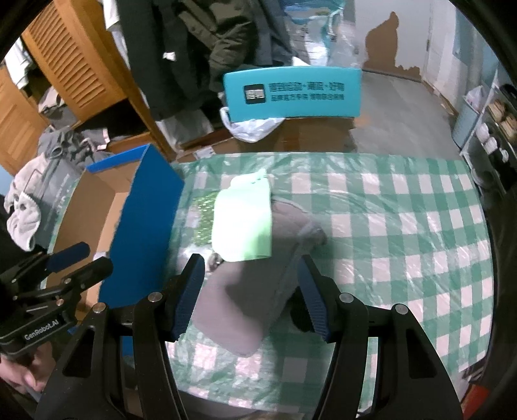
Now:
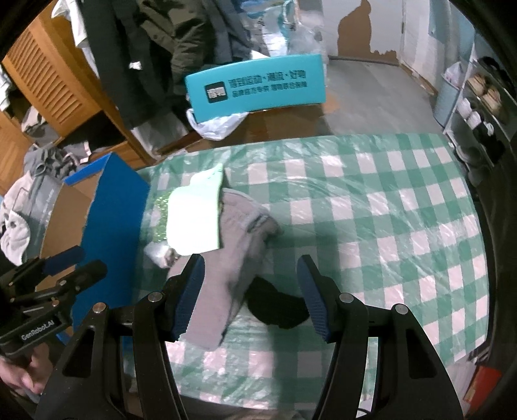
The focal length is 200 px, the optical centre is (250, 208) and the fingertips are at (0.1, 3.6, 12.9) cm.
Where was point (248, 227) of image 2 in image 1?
[301, 238]
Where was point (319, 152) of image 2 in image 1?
[360, 169]
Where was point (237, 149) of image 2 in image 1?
[280, 156]
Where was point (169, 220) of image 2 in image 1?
[215, 223]
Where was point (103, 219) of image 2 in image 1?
[138, 214]
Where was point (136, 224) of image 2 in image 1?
[168, 223]
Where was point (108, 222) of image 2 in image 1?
[142, 218]
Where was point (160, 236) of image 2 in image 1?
[203, 239]
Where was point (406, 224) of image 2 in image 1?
[430, 244]
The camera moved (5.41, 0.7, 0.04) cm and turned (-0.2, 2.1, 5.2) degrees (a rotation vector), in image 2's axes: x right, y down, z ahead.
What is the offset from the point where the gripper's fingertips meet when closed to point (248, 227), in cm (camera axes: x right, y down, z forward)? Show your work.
Same point in image 1: (301, 238)
Lens distortion: small
Corrected for the turn = (301, 238) rotated by (0.2, -2.1, -5.2) degrees = (296, 233)
Parallax in x = 296 - 248 = 48 px
Pixels from centre = 296 - 250 = 46 px
Depth = (focal length · move right - pixels from centre · move ahead) / parallax = (200 · 5.41 - 46 · 0.04) / 48 = (1082 - 1.84) / 48 = 1080.16 / 48 = 22.5 cm
Right of the camera = (x - centre x) · depth / focal length = (248 - 250) · 22.5 / 200 = -0.2 cm
Down from the camera = (y - centre y) · depth / focal length = (227 - 208) · 22.5 / 200 = 2.1 cm
Offset = (right, down, depth) - fingertips = (-0.2, 2.1, 22.5) - (0.1, 3.6, 12.9) = (-0.3, -1.5, 9.6) cm
Between the fingers? no
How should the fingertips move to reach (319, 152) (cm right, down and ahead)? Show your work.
Same point in image 1: (360, 169)
Lens distortion: too large to triangulate
Depth ≈ 29.8 cm
Right of the camera ≈ 11.1 cm
Down from the camera ≈ -9.0 cm
Offset = (right, down, depth) - fingertips = (11.1, -9.0, 29.8) - (0.1, 3.6, 12.9) = (11.0, -12.6, 16.9) cm
Between the fingers? no
